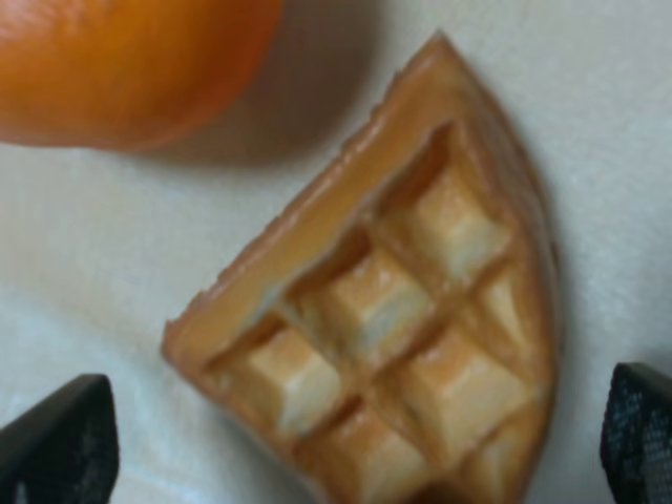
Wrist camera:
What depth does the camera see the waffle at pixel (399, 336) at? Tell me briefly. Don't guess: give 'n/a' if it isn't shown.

That's 11.0 centimetres.

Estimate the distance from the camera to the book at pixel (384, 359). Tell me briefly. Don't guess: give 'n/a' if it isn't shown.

n/a

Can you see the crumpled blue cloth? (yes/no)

no

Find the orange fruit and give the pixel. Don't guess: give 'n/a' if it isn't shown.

(126, 63)

